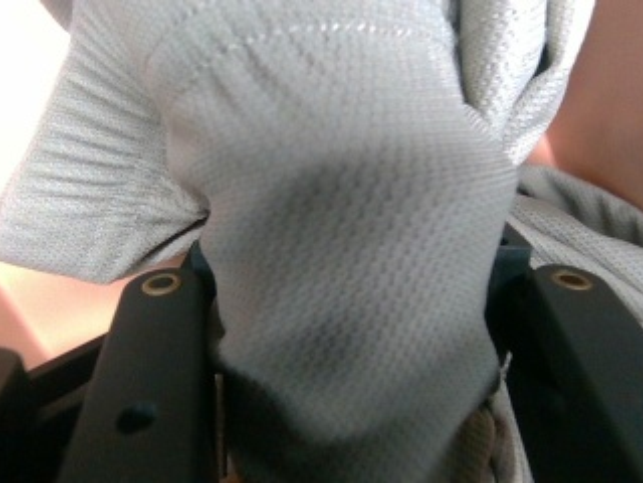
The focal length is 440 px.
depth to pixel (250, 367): 67mm
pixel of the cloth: (348, 202)
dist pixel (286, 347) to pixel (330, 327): 7mm
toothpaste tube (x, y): Not visible
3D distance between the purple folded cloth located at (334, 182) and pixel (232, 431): No purple folded cloth in this image
